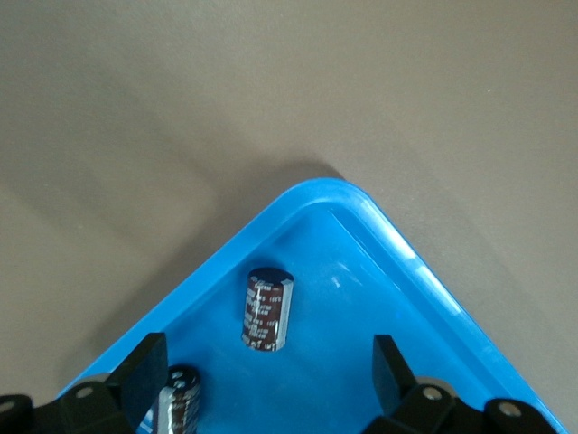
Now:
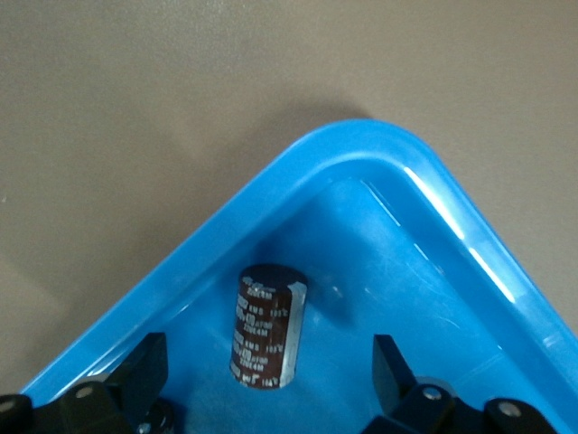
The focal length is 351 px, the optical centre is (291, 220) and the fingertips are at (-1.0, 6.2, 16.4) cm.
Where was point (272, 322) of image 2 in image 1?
[271, 305]
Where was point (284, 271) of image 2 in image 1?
[278, 272]
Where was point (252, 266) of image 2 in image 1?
[256, 269]
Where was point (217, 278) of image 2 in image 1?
[231, 277]
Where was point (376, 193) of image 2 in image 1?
[339, 220]
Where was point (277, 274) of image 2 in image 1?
[273, 274]
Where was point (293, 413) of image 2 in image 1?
[286, 372]
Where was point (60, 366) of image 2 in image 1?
[117, 349]
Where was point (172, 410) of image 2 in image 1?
[197, 373]
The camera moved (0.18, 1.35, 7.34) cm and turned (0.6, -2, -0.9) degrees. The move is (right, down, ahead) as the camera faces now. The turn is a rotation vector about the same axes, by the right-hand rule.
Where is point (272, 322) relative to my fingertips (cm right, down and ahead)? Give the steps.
Match in image 1: (271, 305)
Lens distortion: small, but there's too little parallax to triangulate reliably
Estimated depth ≈ 13.9 cm
Right of the camera = (x − centre x) × depth ÷ focal length = (272 − 291) × 13.9 ÷ 351 = -0.8 cm
Down from the camera = (y − centre y) × depth ÷ focal length = (322 − 220) × 13.9 ÷ 351 = 4.0 cm
Offset = (right, down, depth) − fingertips = (-0.8, 4.0, 13.9) − (-1.0, 6.2, 16.4) = (0.2, -2.2, -2.5) cm
Between the fingers? no
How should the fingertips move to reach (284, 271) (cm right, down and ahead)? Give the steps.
Match in image 1: (278, 272)
Lens distortion: small
With the camera's turn undone = (278, 272) rotated by (-0.6, 2, 0.9) degrees = (289, 276)
Shift in x = 289 − 284 = 5 px, too small to triangulate
Estimated depth ≈ 15.6 cm
Right of the camera = (x − centre x) × depth ÷ focal length = (284 − 291) × 15.6 ÷ 351 = -0.3 cm
Down from the camera = (y − centre y) × depth ÷ focal length = (271 − 220) × 15.6 ÷ 351 = 2.3 cm
Offset = (right, down, depth) − fingertips = (-0.3, 2.3, 15.6) − (-1.0, 6.2, 16.4) = (0.7, -3.9, -0.8) cm
Between the fingers? no
